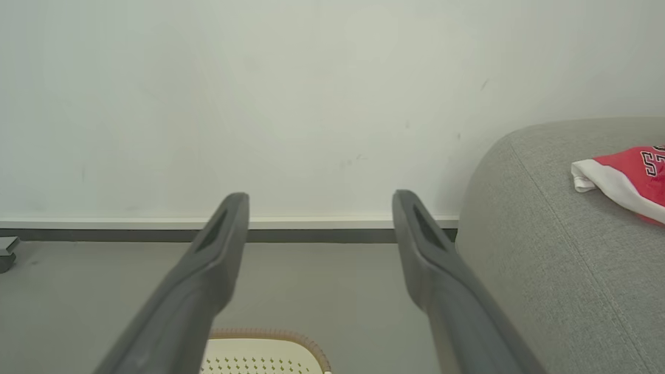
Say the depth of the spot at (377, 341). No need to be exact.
approx. 616 millimetres
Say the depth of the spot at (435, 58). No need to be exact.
approx. 589 millimetres
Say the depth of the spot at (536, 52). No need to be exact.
approx. 570 millimetres
